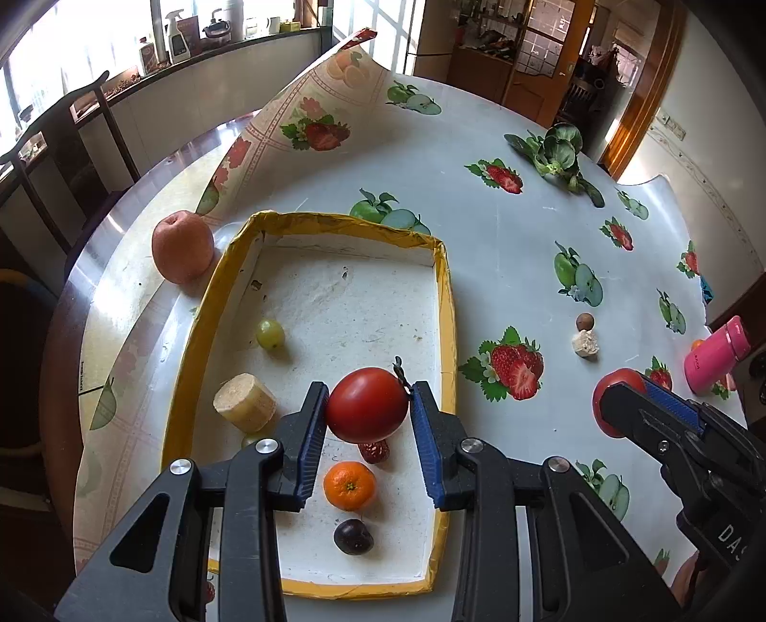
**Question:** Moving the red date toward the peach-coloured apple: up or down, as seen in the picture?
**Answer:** Up.

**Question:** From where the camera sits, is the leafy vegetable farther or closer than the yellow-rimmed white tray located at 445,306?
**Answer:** Farther.

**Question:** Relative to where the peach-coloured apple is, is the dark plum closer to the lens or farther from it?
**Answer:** Closer.

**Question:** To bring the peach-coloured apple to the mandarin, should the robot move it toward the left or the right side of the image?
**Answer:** Right.

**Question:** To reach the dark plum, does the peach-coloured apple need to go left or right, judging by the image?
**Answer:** Right.

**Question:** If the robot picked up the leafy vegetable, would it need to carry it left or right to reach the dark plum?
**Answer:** Left.

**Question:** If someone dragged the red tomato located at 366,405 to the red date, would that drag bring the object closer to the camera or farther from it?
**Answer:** Farther.

